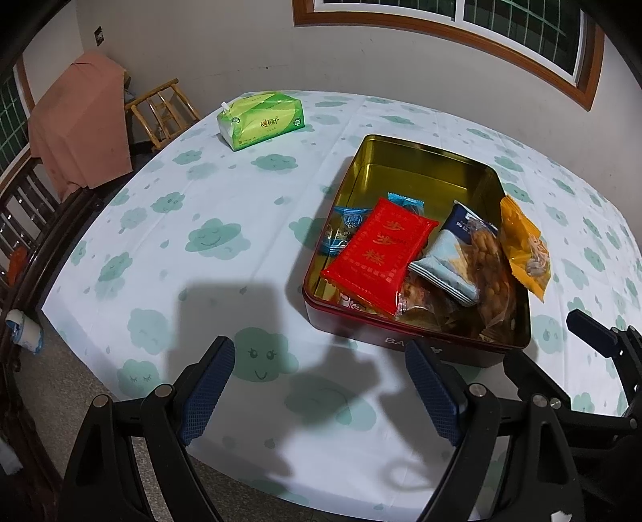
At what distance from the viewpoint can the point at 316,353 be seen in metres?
0.185

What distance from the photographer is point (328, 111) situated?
43.3cm

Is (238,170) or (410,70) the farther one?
(410,70)

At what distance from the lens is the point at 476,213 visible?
263mm

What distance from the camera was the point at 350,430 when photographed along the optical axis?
0.152m

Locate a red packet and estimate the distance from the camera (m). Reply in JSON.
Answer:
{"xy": [377, 253], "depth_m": 0.185}

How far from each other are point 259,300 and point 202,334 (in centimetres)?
6.1

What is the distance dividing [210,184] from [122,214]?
17.1 centimetres

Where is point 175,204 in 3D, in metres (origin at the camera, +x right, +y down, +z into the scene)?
(-0.203, -0.097, 0.295)

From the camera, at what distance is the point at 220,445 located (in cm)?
14.4

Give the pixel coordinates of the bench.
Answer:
(30, 207)

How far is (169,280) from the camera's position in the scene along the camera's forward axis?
0.228 metres

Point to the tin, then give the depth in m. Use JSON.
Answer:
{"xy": [417, 160], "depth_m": 0.278}

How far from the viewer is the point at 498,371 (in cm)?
16.2

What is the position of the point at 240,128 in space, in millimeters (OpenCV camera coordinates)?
(-128, -232, 333)

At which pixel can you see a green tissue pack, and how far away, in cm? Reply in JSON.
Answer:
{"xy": [261, 120], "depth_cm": 33.8}

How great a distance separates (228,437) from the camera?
0.149m

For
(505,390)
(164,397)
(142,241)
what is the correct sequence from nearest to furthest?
1. (164,397)
2. (505,390)
3. (142,241)

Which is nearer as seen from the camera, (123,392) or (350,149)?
(123,392)

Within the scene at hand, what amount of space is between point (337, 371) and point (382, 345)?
0.129 ft
